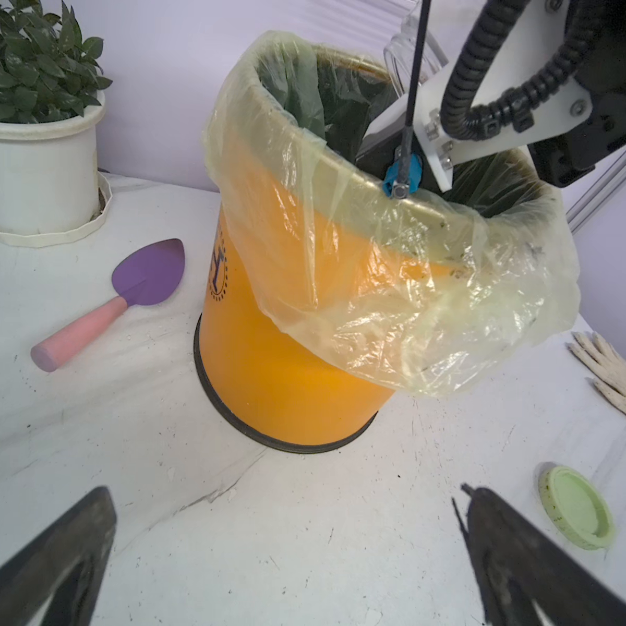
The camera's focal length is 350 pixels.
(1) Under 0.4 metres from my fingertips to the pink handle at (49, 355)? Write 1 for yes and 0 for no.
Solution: 1
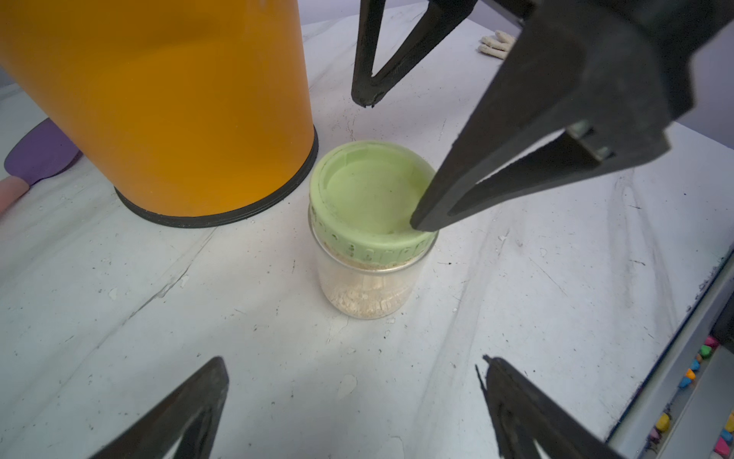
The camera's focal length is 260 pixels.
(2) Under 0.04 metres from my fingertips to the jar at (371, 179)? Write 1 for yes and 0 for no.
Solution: 0
